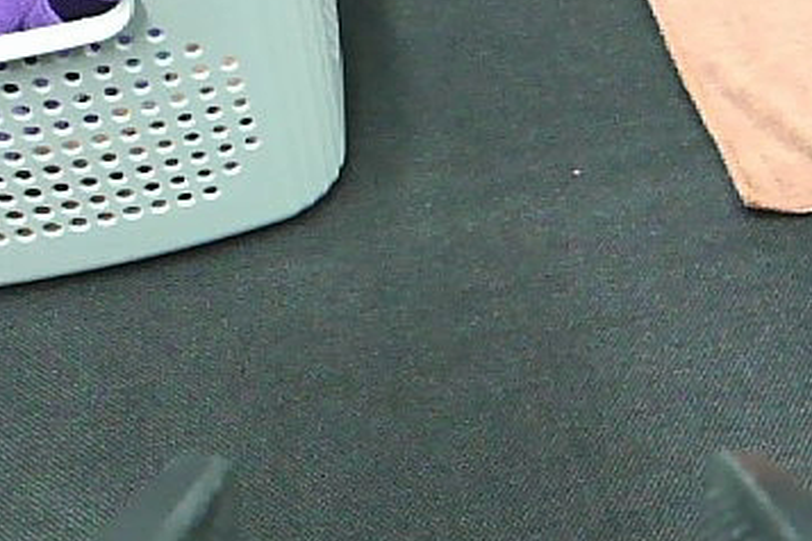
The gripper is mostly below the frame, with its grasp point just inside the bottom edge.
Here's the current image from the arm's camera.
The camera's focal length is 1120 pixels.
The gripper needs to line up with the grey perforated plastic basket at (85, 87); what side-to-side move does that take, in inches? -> Left: 5.0 in.
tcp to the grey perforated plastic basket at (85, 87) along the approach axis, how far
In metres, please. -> 0.280 m.
